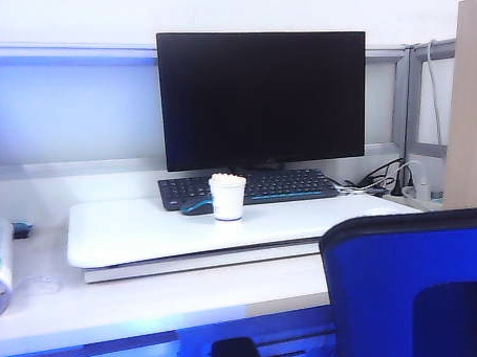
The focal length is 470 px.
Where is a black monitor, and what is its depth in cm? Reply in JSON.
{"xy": [251, 98], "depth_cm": 114.7}
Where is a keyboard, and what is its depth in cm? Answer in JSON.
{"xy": [268, 186], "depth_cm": 119.6}
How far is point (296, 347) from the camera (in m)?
1.67
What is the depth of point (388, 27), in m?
1.40
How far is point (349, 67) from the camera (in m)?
1.20
